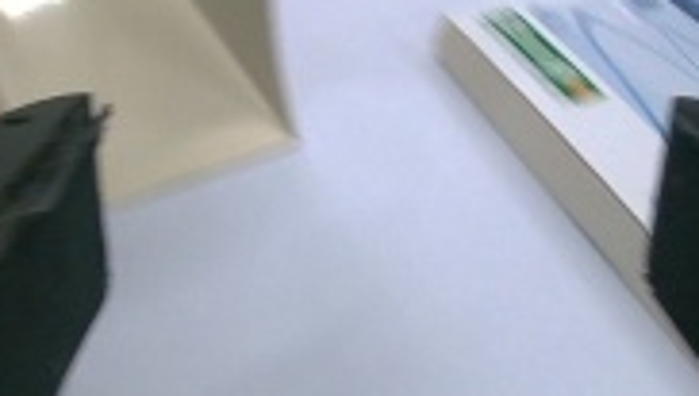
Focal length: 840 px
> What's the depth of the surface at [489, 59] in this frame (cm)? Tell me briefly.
The camera is 27.2 centimetres from the surface at [489, 59].
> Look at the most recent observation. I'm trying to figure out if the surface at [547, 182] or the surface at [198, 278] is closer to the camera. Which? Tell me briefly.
The surface at [198, 278] is in front.
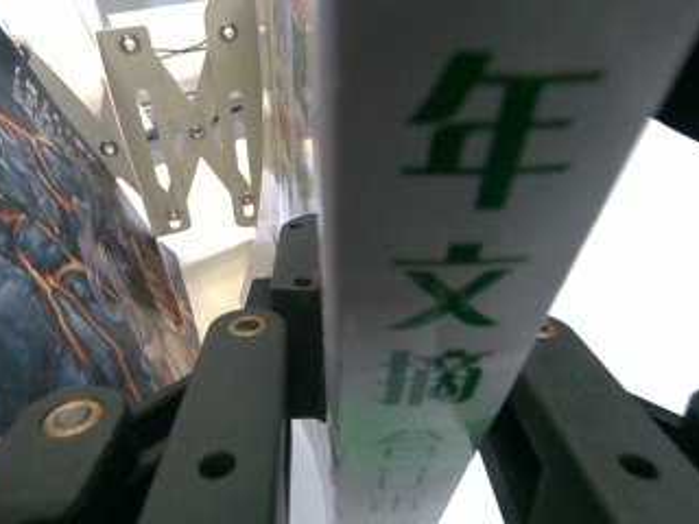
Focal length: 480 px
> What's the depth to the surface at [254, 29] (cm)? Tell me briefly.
The depth is 23.6 centimetres.
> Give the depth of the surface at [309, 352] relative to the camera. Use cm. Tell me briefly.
Roughly 8.6 centimetres.
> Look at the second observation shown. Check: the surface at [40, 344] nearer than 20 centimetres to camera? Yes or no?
Yes.
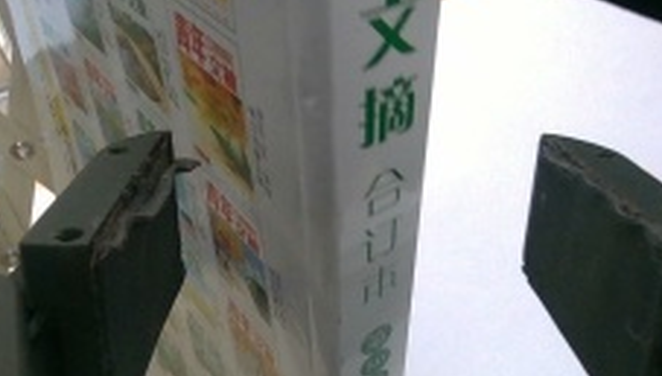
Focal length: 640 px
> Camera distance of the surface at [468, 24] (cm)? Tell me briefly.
Around 52.2 centimetres.
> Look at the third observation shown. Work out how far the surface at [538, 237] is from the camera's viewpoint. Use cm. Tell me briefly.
Roughly 10.7 centimetres.
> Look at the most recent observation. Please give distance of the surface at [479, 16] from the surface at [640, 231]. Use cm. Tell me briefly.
Roughly 48.3 centimetres in a straight line.
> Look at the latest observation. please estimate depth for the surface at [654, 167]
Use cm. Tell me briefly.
Close to 38.5 centimetres.
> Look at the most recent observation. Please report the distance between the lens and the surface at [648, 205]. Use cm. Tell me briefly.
It's about 8.5 centimetres away.
